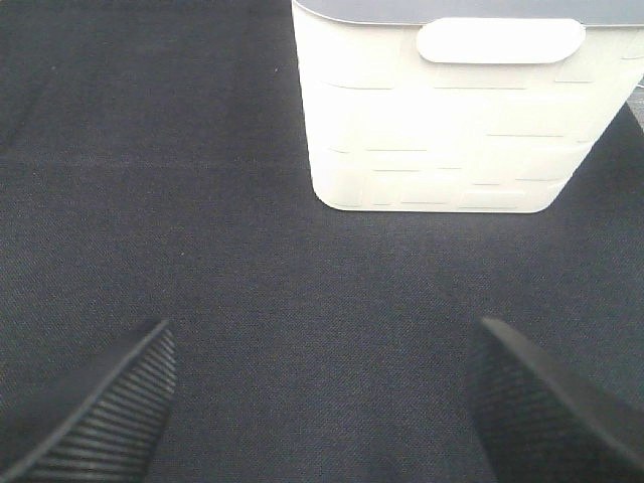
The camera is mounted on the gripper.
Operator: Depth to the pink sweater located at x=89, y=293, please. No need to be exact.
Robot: not in frame
